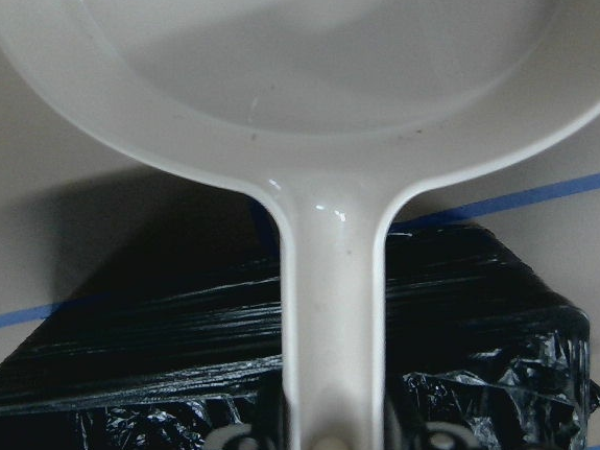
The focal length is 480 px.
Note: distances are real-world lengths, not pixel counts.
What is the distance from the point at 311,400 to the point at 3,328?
28.9 cm

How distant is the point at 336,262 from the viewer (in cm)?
13.7

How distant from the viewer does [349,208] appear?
138 mm

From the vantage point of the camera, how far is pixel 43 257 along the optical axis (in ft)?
1.023

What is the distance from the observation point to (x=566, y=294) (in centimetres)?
32.5

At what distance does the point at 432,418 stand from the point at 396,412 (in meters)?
0.119

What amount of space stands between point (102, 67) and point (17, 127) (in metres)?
0.143

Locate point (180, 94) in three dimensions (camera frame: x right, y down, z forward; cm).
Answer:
(-4.5, -4.9, 18.2)

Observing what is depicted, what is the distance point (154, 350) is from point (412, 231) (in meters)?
0.165

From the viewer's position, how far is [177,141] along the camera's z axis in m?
0.162

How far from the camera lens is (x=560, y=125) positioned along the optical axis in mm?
147

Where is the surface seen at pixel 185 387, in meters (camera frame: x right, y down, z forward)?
(-0.054, 0.076, 0.226)

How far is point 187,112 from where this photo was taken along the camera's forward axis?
181mm

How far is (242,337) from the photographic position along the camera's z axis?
0.794 feet

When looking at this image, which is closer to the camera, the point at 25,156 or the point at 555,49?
the point at 555,49

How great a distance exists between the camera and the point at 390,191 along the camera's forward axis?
0.139m

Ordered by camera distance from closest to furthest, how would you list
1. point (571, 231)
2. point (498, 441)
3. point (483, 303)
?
1. point (483, 303)
2. point (498, 441)
3. point (571, 231)

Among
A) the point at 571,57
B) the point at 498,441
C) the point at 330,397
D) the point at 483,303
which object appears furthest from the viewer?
the point at 498,441

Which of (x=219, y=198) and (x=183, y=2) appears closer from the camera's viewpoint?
(x=183, y=2)

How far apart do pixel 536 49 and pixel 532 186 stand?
0.427 ft

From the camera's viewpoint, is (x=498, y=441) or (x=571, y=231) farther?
(x=571, y=231)

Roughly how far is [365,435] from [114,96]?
0.442 feet

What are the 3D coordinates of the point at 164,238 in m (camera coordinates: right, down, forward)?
(-0.086, 0.009, 0.307)
